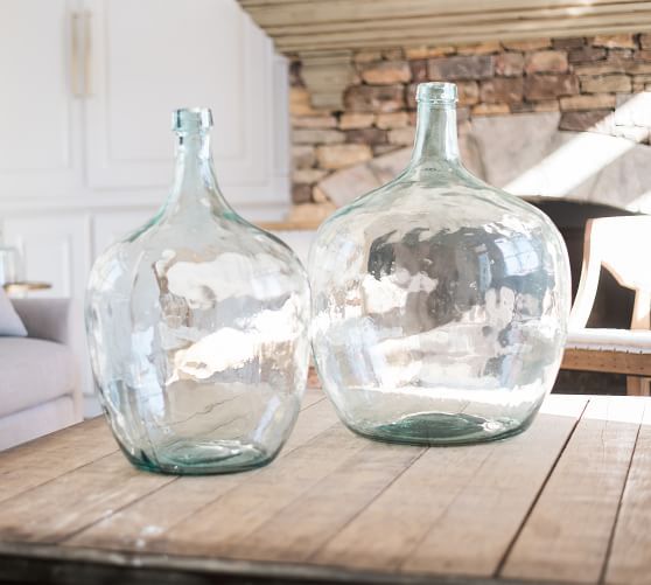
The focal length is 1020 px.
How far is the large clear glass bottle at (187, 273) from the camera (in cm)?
87.8
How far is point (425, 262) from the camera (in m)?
0.990
